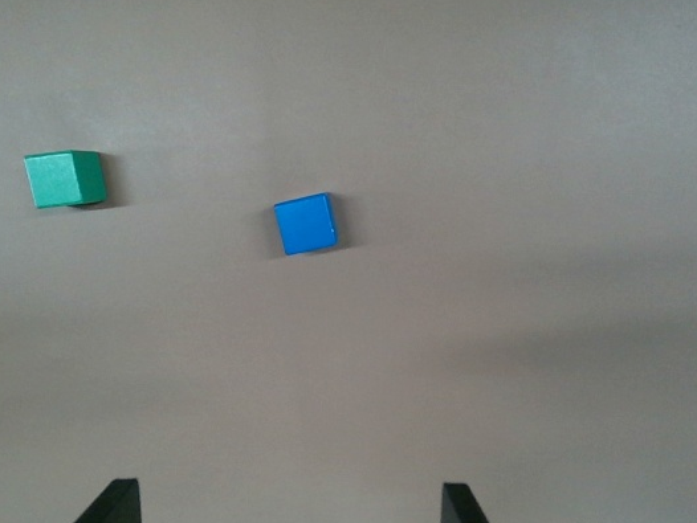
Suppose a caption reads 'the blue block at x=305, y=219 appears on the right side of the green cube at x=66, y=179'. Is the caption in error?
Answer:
No
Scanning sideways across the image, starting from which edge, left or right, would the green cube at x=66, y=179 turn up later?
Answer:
Right
